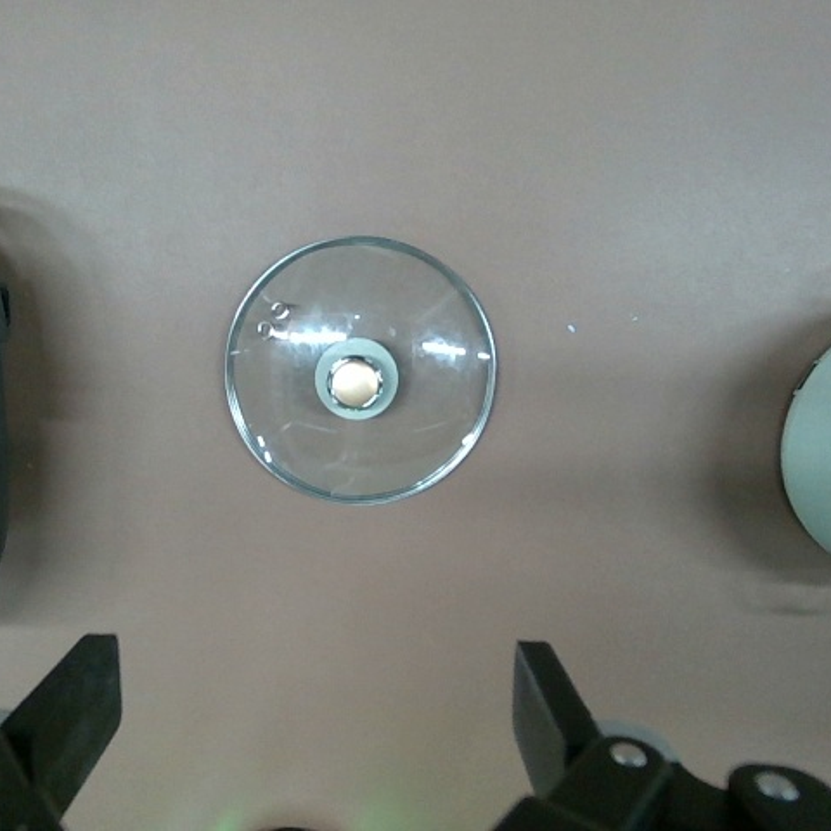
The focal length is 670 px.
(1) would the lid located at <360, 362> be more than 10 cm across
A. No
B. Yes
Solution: B.
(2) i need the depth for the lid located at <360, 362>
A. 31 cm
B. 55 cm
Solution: B.
